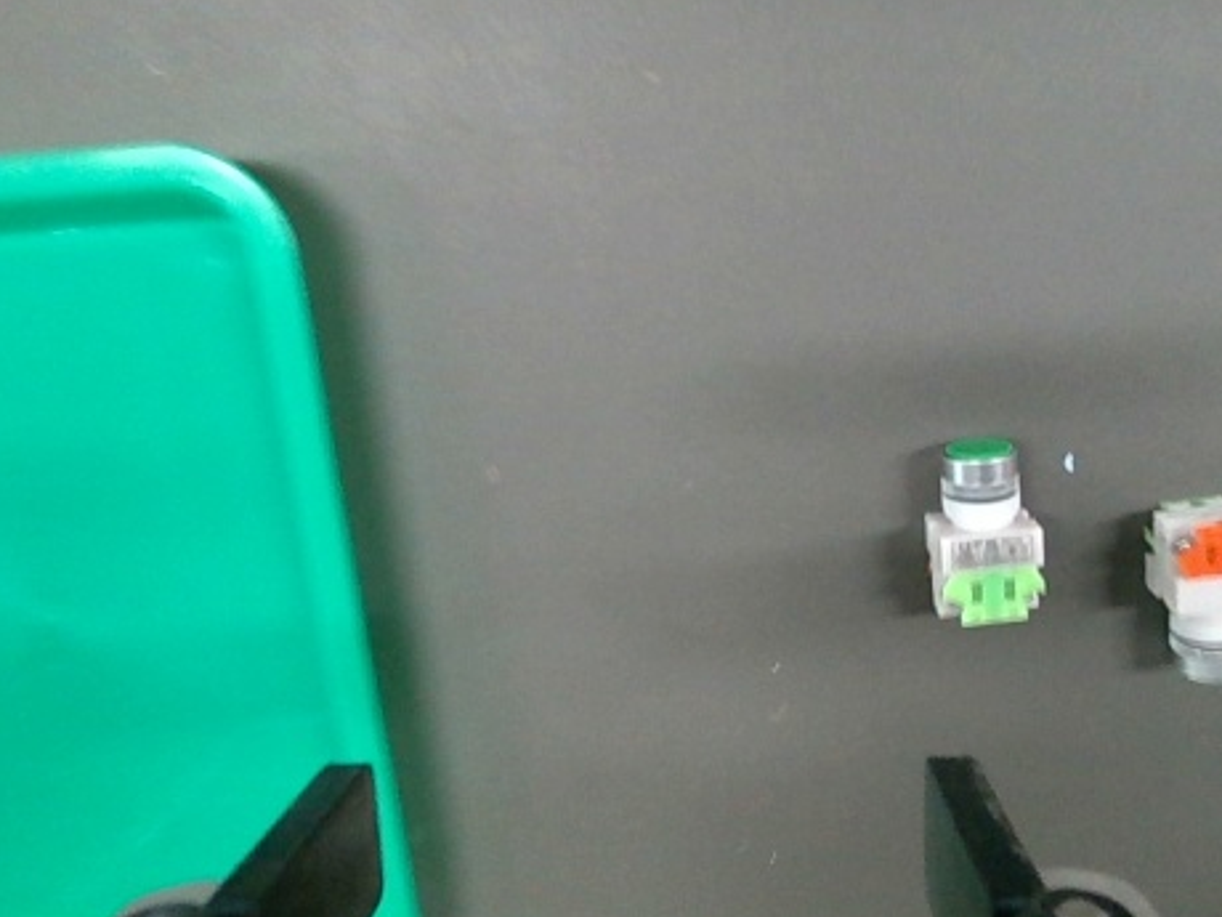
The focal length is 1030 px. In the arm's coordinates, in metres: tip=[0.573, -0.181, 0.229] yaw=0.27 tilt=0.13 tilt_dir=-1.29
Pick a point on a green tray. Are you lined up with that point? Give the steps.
Green tray: pixel (118, 660)
Going straight down, the gripper lands at: (690, 483)
Error right in the image: about -0.224 m
Error up in the image: about -0.066 m
Image right, in the arm's axes = (cos(yaw), sin(yaw)) = (cos(0.27), sin(0.27)) = (0.964, 0.267)
Image up, in the arm's axes = (-sin(yaw), cos(yaw)) = (-0.267, 0.964)
Move = error right * image right + error up * image up = -0.224 * (0.964, 0.267) + (-0.066) * (-0.267, 0.964) = (-0.198, -0.123) m
Goal = tip + move = (0.573, -0.181) + (-0.198, -0.123) = (0.375, -0.304) m
Length of the move = sqrt((-0.198)^2 + (-0.123)^2) = 0.233 m
Lined up (within 0.02 m)? 0.233 >= 0.02, so no
